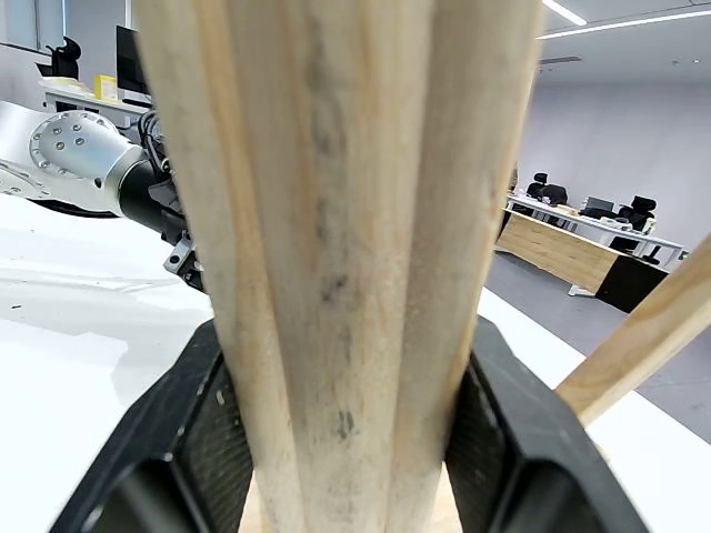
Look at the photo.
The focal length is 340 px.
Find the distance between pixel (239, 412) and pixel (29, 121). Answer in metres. 0.356 m
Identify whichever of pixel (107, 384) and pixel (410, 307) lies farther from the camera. pixel (107, 384)
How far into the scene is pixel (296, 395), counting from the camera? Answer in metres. 0.071 m
